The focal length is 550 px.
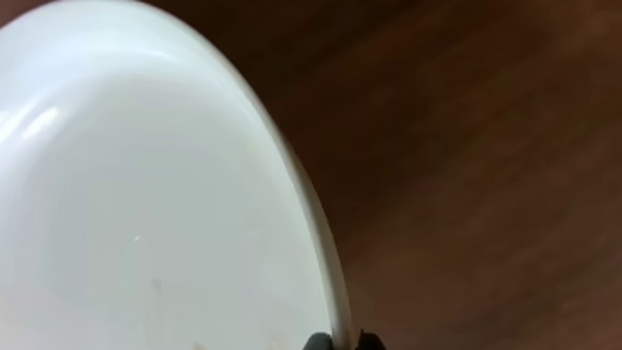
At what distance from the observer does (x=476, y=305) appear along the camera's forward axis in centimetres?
16.3

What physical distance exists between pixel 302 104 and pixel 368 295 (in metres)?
0.063

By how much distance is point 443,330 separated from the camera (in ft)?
0.547

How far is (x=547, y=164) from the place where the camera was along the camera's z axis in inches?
6.00

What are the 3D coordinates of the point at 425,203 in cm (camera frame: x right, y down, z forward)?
(3.5, 0.9, 16.3)

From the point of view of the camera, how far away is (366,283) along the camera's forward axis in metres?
0.172

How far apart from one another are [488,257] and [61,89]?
0.446 feet

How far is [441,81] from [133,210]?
96 mm

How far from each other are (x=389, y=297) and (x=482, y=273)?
29 millimetres

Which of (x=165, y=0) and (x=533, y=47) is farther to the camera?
(x=165, y=0)

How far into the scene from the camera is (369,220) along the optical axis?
0.553 feet

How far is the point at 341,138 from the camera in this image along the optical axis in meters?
0.168

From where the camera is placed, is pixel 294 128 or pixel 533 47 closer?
pixel 533 47

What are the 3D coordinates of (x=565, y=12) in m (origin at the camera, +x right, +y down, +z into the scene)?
(0.071, -0.045, 0.146)

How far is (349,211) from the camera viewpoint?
170 millimetres

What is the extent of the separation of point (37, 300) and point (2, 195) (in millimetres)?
35

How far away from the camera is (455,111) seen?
0.516ft

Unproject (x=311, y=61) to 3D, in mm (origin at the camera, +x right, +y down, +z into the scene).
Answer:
(0, -35, 167)

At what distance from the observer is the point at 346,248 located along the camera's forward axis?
0.172m

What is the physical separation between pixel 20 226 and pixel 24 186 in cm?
1.2
